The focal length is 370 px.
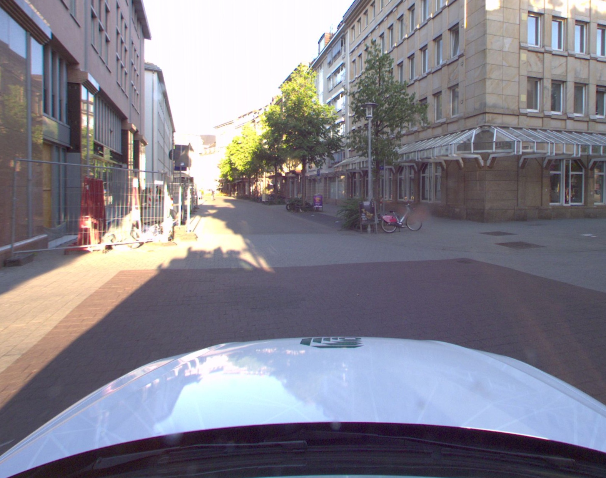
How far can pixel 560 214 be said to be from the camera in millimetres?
17295

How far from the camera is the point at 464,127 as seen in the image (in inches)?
673

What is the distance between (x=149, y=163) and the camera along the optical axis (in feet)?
131

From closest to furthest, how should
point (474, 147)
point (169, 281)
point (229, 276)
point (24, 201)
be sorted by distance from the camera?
point (169, 281) → point (229, 276) → point (24, 201) → point (474, 147)

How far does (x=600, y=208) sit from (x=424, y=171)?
353 inches

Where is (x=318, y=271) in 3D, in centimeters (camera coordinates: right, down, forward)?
(33, 60, 741)

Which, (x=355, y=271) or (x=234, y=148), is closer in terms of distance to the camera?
(x=355, y=271)

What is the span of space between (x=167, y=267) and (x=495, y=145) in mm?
13536

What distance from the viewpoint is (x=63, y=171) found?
12.8 m

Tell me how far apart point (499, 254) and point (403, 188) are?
14836 mm

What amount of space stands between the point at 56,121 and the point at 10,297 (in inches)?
327

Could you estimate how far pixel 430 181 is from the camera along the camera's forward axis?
67.1 ft

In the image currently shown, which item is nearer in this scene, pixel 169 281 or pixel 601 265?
pixel 169 281

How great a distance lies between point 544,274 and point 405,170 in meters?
17.3

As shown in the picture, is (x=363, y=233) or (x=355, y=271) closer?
(x=355, y=271)

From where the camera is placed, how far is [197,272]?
7.32 m

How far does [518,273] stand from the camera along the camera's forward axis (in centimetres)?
707

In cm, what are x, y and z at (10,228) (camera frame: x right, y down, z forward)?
(-595, -26, 806)

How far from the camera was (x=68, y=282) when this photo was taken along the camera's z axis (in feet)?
20.7

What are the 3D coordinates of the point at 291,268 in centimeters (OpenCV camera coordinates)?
(-21, 57, 775)

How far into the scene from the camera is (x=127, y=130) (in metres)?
22.5

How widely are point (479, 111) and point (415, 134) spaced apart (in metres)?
5.81

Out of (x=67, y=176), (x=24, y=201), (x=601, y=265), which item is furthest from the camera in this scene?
(x=67, y=176)
